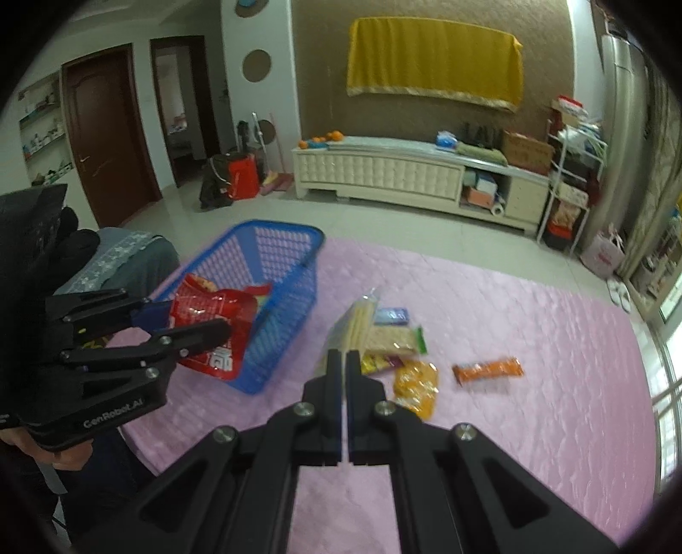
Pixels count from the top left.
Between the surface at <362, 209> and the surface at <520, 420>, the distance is 61.0 in.
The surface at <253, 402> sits 12.6 in from the camera.
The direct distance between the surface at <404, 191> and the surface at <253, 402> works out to 61.0 in.
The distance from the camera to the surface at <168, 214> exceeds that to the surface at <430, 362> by 62.5 in.
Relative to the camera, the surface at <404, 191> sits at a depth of 61.1 in.
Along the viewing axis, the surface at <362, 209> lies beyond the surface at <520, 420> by 54.1 in.
